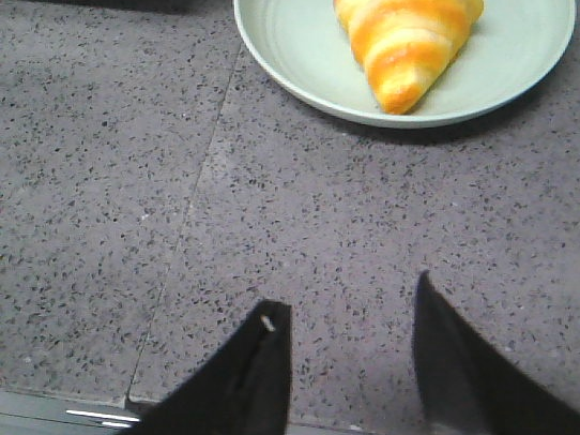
sideways offset the pale green plate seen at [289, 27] vs gripper
A rough figure will do. -> 4 centimeters to the left
Which way should I jog the tool to line it up with the bread, left or right? -> Right
need the TCP aimed at the bread, camera frame up or down? -> Up
Moving forward 31 centimeters along where it's aimed, does the hand stay short of the bread? -> Nope
What forward advance puts the fingertips level with the pale green plate? A rough figure will do. -> 24 centimeters
